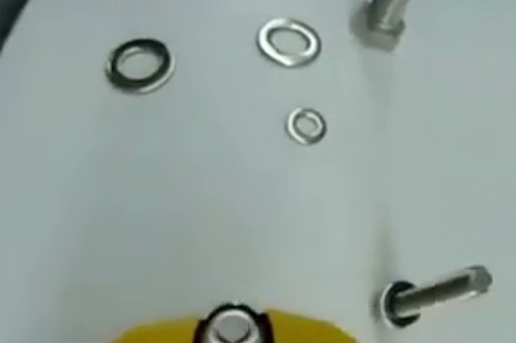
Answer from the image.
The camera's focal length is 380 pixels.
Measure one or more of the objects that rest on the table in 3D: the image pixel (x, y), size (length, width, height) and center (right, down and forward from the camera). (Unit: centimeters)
silver metal bolt: [401, 304]; [1.7, 1.3, 5.9]; [5.8, 4.5, 12.0] cm

